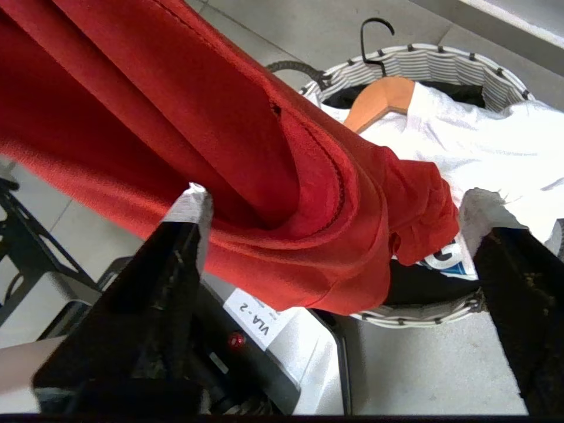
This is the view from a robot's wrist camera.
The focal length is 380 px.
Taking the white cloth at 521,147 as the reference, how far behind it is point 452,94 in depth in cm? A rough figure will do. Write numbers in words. Ten centimetres
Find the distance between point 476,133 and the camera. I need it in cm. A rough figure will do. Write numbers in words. Forty-one centimetres
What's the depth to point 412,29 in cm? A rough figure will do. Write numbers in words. Eighty centimetres
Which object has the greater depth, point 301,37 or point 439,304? Point 301,37
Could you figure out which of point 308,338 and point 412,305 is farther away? Point 308,338
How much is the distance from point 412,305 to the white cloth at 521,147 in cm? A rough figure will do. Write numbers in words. Twenty-three centimetres
